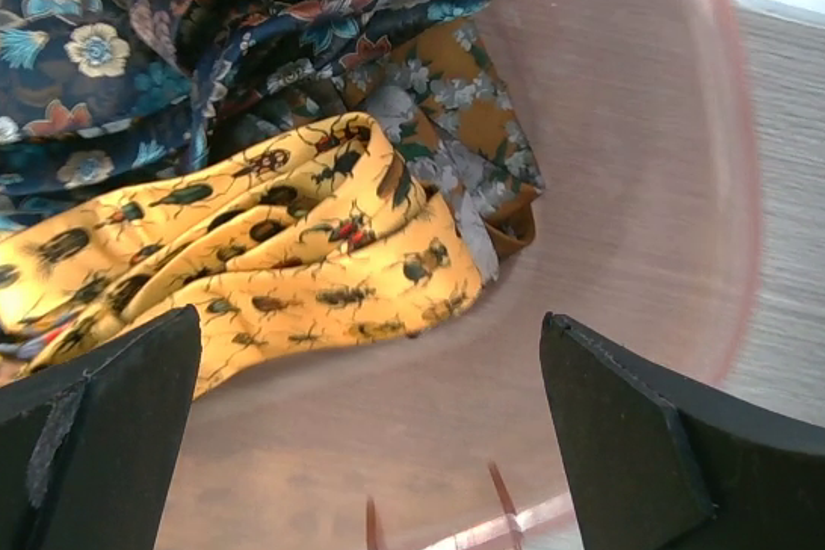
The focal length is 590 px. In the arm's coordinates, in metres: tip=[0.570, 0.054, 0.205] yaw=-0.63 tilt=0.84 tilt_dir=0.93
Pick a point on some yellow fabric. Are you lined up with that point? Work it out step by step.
Yellow fabric: at (304, 244)
Where the gripper would land if lowered straight down: (369, 293)
Error right in the image ~ -0.026 m
Error up in the image ~ 0.019 m
Image right, in the arm's axes = (cos(yaw), sin(yaw)) = (cos(-0.63), sin(-0.63)) = (0.808, -0.589)
Image up, in the arm's axes = (-sin(yaw), cos(yaw)) = (0.589, 0.808)
Move = error right * image right + error up * image up = -0.026 * (0.808, -0.589) + 0.019 * (0.589, 0.808) = (-0.010, 0.031) m
New position = tip + move = (0.570, 0.054) + (-0.010, 0.031) = (0.560, 0.085) m
Distance to move = sqrt((-0.010)**2 + 0.031**2) = 0.033 m
Lined up (within 0.02 m)? 0.033 >= 0.02, so no
